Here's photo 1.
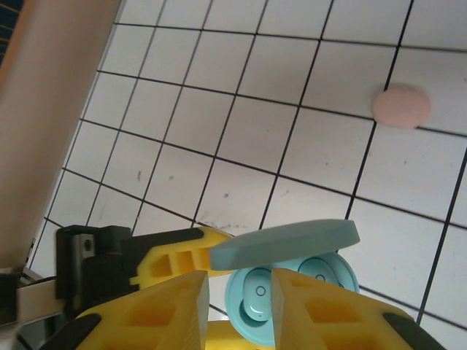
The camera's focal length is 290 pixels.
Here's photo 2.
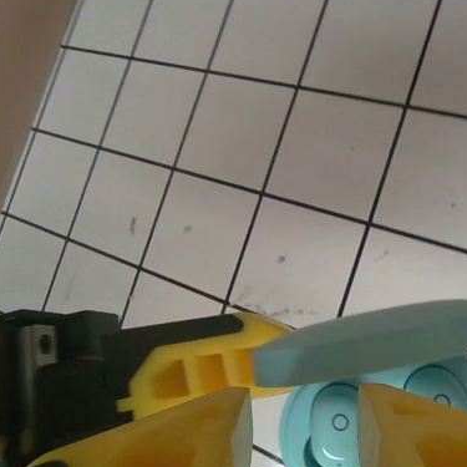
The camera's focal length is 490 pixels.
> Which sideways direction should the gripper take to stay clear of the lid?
left
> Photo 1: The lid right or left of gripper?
right
